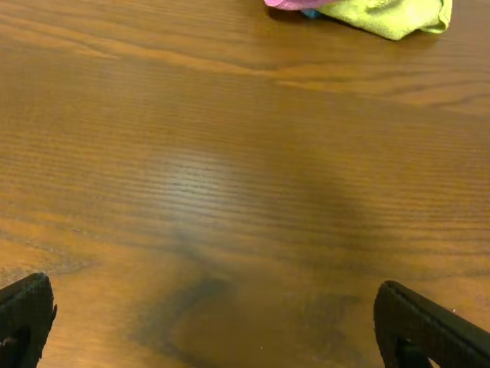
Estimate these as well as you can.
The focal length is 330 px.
Gripper needs to face the lime-green cloth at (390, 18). What's the shift across and up/down?
right: 17.6 centimeters / up: 8.4 centimeters
How far ahead of your fingertips is the lime-green cloth, counting only the way the gripper faces?
29.3 centimeters
